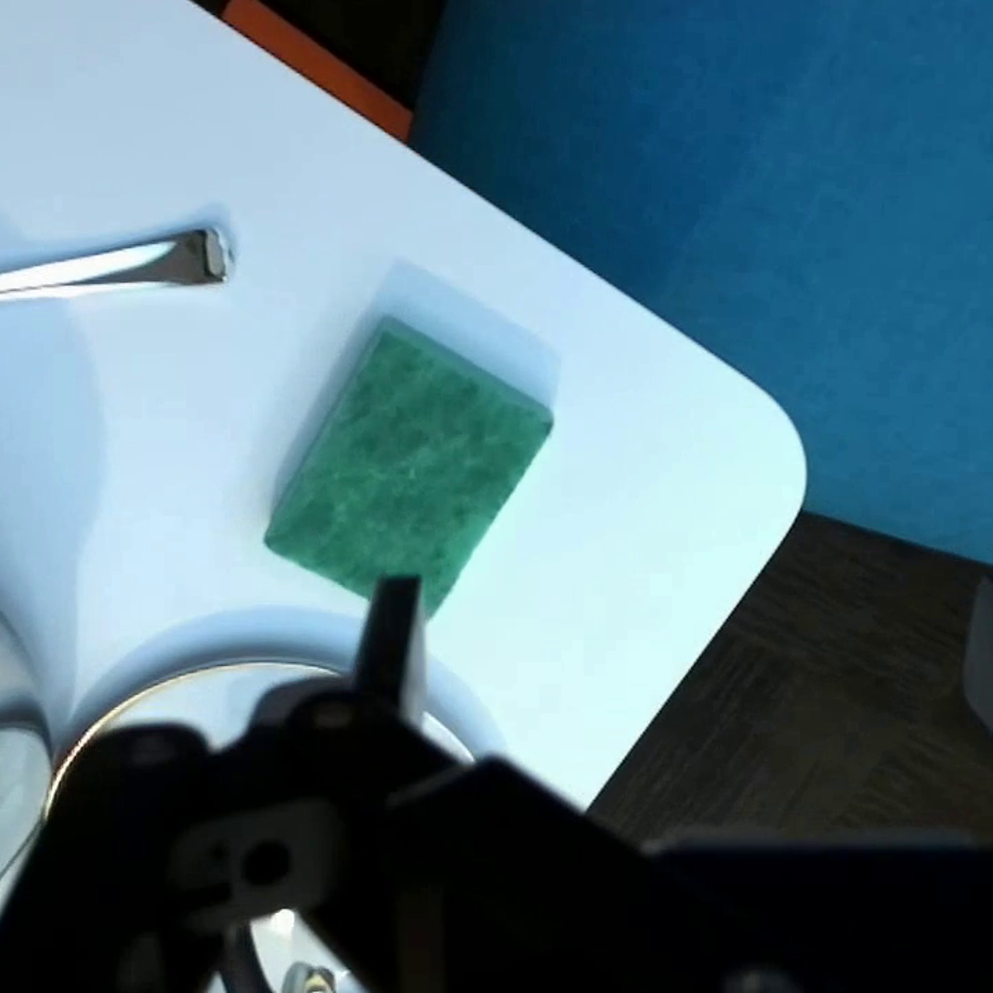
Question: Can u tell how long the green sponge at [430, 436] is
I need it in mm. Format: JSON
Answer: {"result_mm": 81}

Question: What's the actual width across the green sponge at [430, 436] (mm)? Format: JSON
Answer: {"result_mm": 58}

